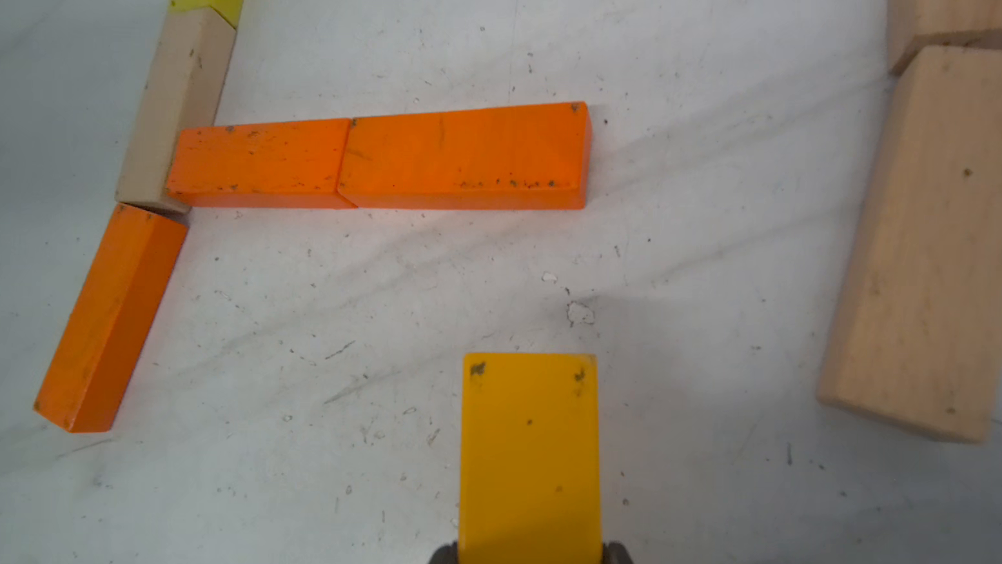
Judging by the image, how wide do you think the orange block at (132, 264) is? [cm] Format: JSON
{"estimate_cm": 3.2}

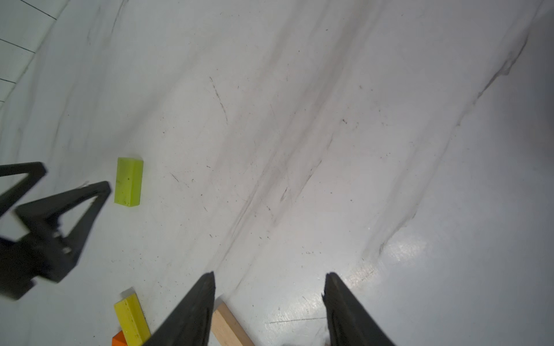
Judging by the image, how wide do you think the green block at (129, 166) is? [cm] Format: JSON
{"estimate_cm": 3.4}

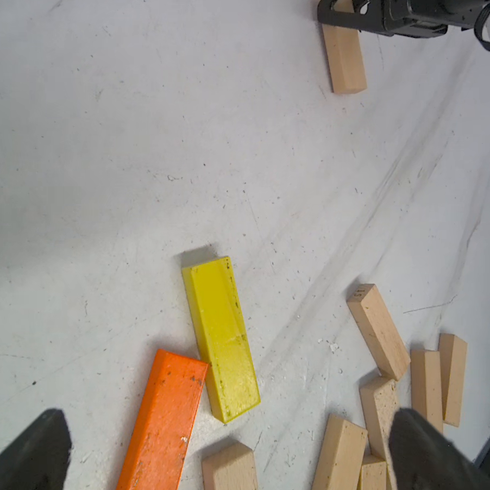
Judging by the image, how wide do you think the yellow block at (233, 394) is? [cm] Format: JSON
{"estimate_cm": 3.1}

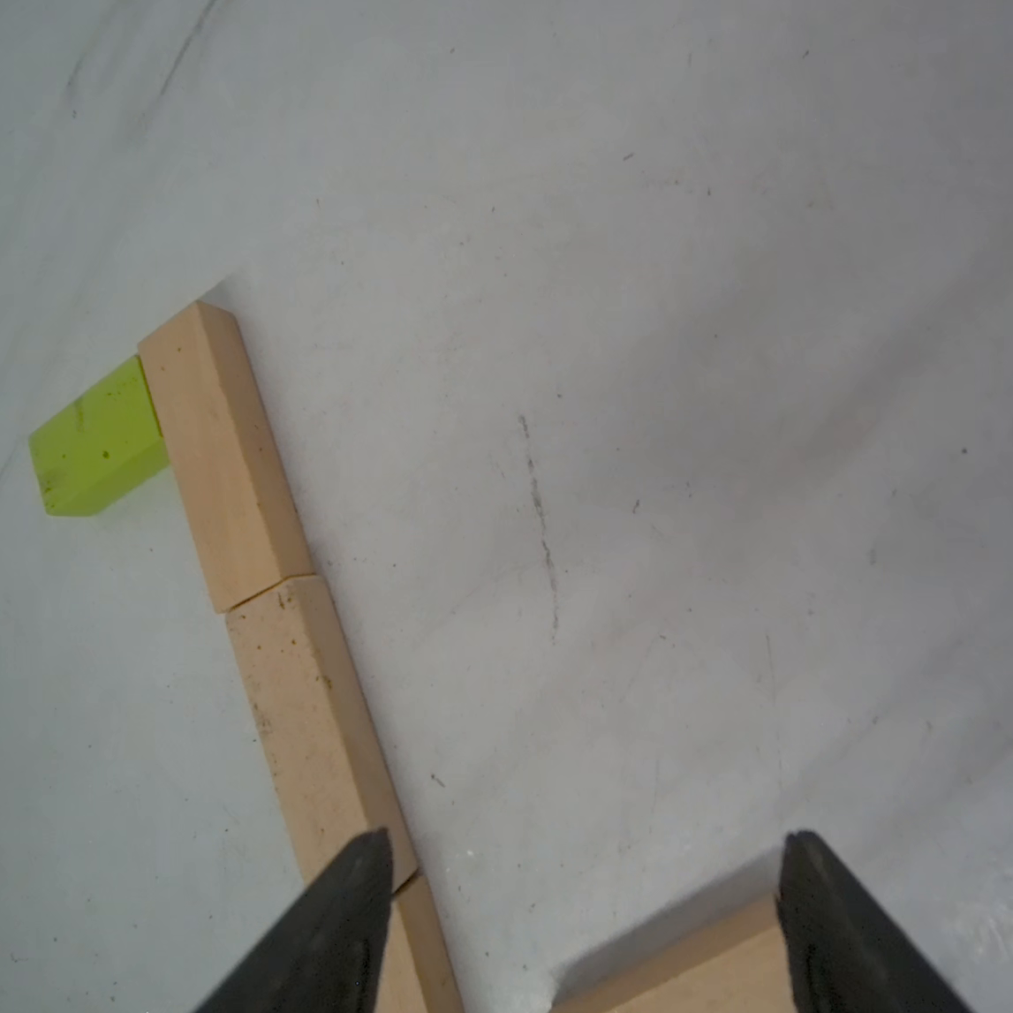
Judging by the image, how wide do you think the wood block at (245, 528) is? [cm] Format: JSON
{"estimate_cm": 3.2}

